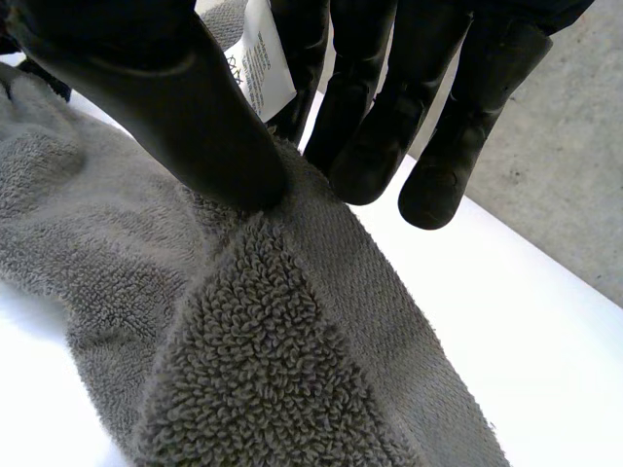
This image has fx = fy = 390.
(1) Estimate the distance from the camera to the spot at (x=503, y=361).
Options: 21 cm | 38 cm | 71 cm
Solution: 38 cm
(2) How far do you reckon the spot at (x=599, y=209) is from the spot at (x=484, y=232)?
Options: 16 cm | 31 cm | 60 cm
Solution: 16 cm
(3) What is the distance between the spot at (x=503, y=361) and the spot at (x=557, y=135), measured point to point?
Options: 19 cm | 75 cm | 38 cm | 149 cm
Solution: 38 cm
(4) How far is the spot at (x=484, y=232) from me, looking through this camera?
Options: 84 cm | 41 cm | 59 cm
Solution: 59 cm
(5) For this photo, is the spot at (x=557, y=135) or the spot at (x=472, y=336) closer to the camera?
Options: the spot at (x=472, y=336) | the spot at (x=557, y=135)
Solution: the spot at (x=472, y=336)
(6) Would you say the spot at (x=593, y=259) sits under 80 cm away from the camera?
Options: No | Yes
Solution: Yes
